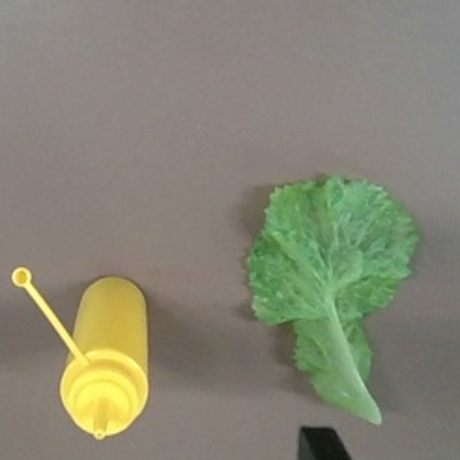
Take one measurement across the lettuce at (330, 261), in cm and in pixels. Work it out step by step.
Actual span ≈ 13.9 cm
Opposite edges: (307, 372), (347, 180)
Apparent span = √((347 − 307)² + (372 − 180)²) = 196 px
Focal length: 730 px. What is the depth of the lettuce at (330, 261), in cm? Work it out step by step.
Depth = focal length × actual span ÷ apparent span = 730 × 13.9 ÷ 196 = 51.8 cm
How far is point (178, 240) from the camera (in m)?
0.521
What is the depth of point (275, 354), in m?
0.532
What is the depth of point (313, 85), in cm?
49.8
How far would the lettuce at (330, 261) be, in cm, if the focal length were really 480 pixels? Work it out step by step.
Depth = focal length × actual span ÷ apparent span = 480 × 13.9 ÷ 196 = 34.0 cm
